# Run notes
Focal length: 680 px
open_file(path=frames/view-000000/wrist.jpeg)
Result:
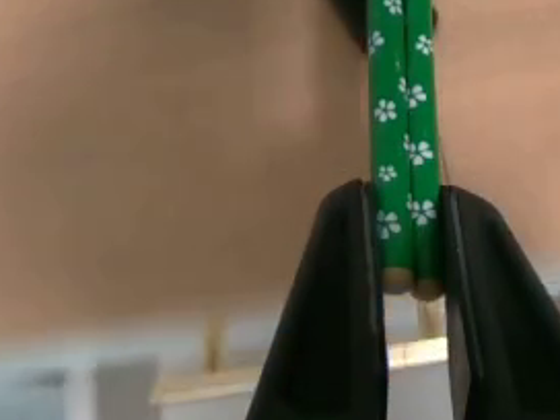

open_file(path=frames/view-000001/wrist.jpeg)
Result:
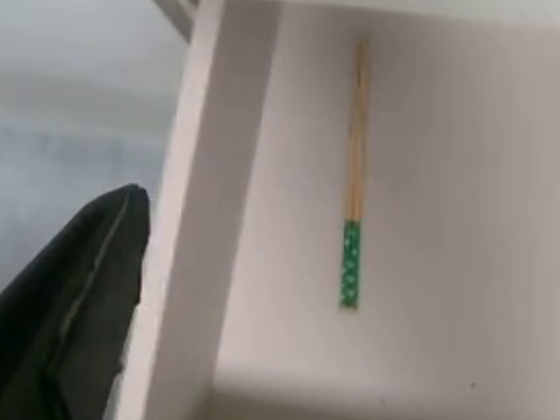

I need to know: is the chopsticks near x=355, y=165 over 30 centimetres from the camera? yes
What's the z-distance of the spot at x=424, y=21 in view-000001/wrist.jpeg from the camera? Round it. Measured from the camera, the spot at x=424, y=21 in view-000001/wrist.jpeg is 59 centimetres away.
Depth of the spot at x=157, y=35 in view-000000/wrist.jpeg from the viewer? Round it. The depth of the spot at x=157, y=35 in view-000000/wrist.jpeg is 22 centimetres.
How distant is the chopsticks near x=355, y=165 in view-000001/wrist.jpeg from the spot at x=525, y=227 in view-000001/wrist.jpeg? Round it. The Euclidean distance from the spot at x=525, y=227 in view-000001/wrist.jpeg to the chopsticks near x=355, y=165 in view-000001/wrist.jpeg measures 15 centimetres.
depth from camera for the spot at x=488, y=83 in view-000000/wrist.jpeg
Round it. The estimated depth of the spot at x=488, y=83 in view-000000/wrist.jpeg from the camera is 20 centimetres.
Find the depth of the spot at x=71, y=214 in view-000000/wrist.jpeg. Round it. The z-distance from the camera to the spot at x=71, y=214 in view-000000/wrist.jpeg is 20 centimetres.
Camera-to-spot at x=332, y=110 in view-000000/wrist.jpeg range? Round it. Seen from the camera, the spot at x=332, y=110 in view-000000/wrist.jpeg lies at a depth of 20 centimetres.
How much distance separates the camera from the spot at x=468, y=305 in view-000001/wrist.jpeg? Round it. The camera is separated from the spot at x=468, y=305 in view-000001/wrist.jpeg by 53 centimetres.
